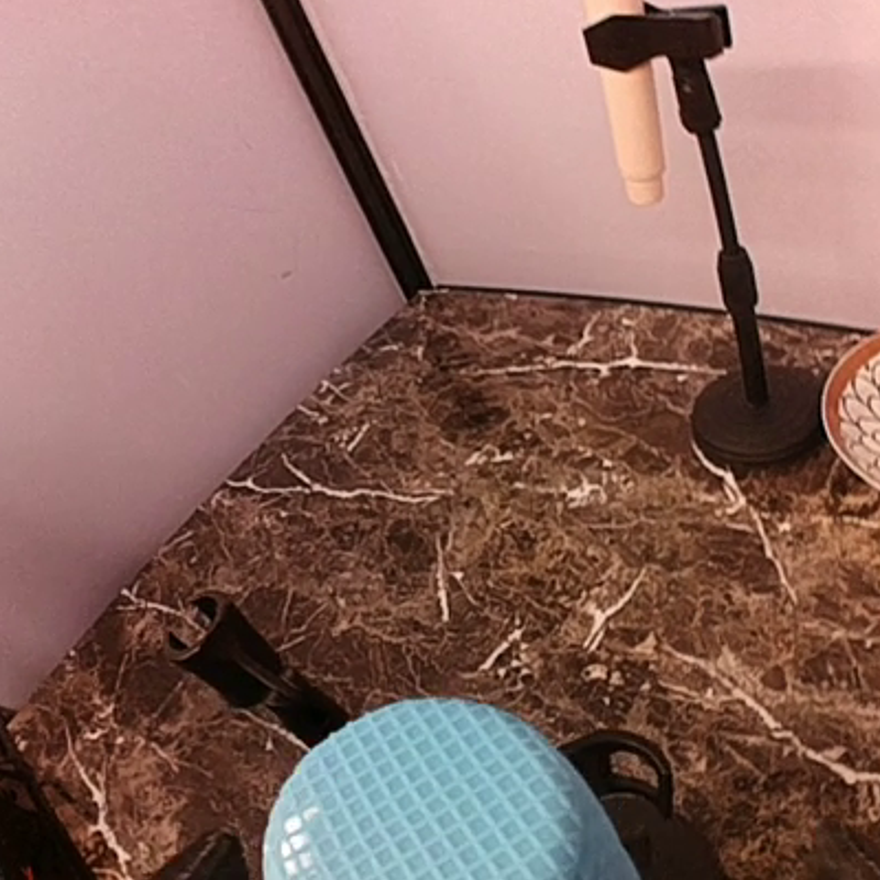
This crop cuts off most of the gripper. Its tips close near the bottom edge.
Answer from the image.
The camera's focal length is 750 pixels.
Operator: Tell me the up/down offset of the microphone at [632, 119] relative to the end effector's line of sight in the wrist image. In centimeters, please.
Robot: 11.3 centimetres up
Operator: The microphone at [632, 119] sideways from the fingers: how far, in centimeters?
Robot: 6.2 centimetres right
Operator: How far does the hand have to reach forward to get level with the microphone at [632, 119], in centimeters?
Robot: 41.5 centimetres
